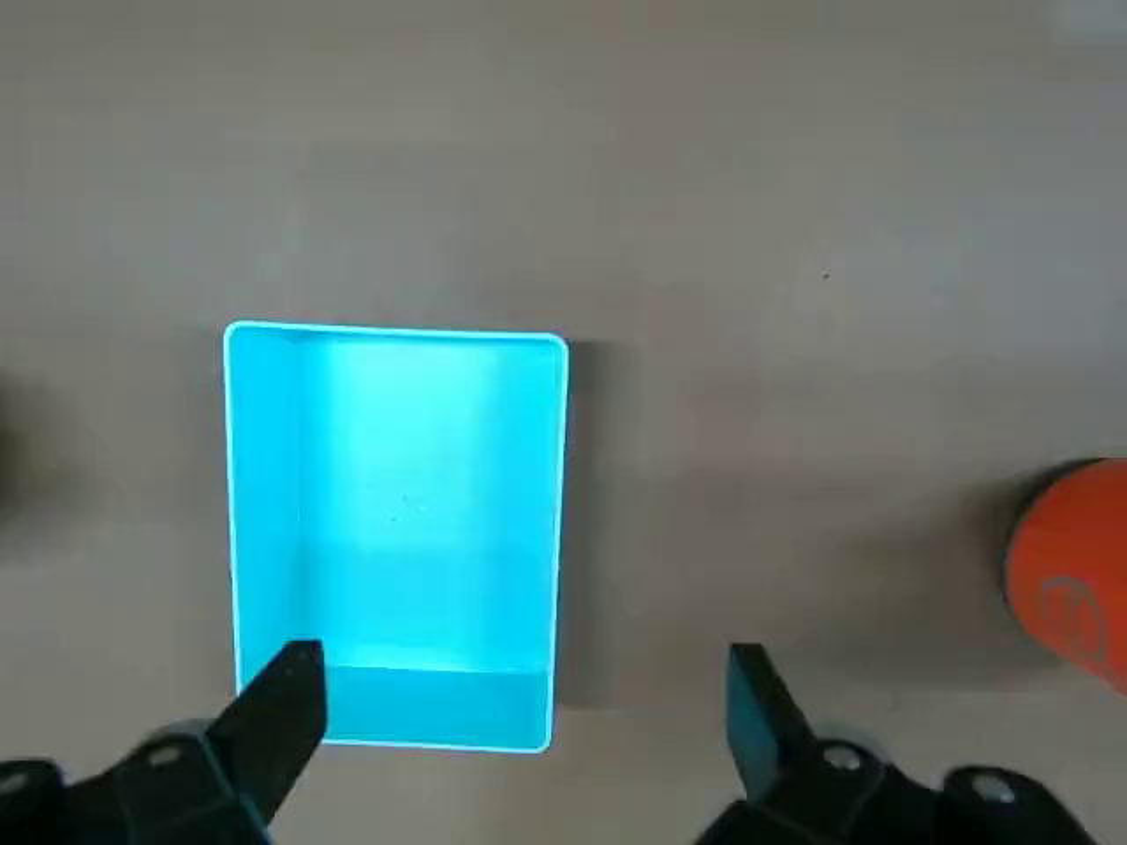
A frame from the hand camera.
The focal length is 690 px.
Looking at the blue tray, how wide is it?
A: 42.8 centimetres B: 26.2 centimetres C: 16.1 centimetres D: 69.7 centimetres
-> B: 26.2 centimetres
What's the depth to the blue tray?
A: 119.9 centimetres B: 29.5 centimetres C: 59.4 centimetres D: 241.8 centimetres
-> C: 59.4 centimetres
